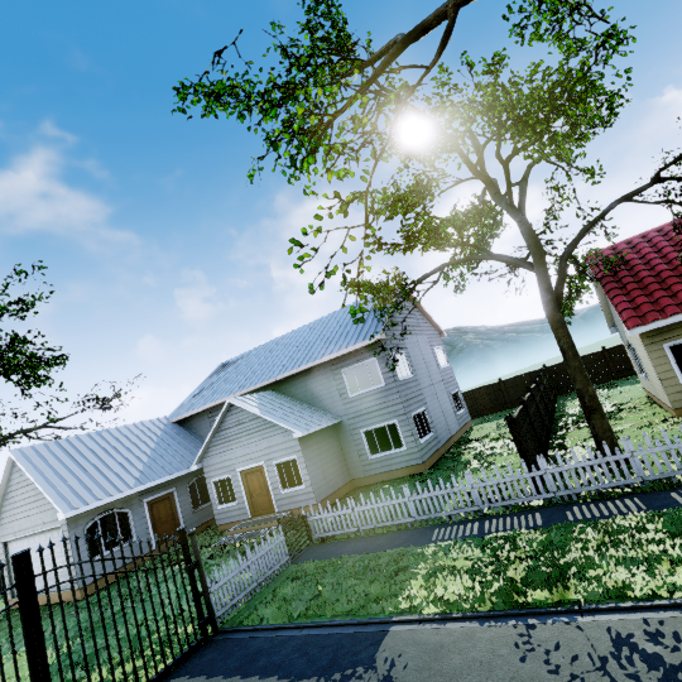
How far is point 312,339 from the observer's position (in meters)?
23.3

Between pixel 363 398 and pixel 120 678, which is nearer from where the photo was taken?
pixel 120 678

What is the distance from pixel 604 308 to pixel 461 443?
31.5ft

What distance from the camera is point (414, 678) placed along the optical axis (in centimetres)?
623

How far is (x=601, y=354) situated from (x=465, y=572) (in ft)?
73.3

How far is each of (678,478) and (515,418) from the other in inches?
147

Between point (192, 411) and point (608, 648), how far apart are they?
2238 cm

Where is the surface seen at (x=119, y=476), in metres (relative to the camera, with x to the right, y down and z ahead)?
(-10.17, 6.23, 19.54)

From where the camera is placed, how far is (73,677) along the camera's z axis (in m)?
7.81

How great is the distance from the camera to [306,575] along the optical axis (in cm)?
1144

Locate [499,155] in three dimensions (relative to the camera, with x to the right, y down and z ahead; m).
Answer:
(5.16, -6.01, 12.60)

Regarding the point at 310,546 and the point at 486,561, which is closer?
the point at 486,561

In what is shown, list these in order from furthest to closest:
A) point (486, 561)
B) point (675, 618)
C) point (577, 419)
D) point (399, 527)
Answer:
point (577, 419), point (399, 527), point (486, 561), point (675, 618)

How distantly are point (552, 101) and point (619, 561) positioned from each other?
1095 centimetres

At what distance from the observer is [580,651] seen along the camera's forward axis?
556 centimetres

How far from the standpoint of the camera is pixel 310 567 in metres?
11.7

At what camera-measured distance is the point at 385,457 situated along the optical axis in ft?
61.7

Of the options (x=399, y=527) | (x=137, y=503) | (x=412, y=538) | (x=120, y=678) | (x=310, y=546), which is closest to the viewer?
(x=120, y=678)

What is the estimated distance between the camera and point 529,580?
751 centimetres

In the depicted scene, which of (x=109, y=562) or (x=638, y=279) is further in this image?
(x=109, y=562)

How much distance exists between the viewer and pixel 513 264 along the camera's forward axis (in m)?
13.7

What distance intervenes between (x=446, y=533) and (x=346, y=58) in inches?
480

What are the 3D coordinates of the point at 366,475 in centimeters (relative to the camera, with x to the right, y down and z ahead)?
(126, 631, 1931)
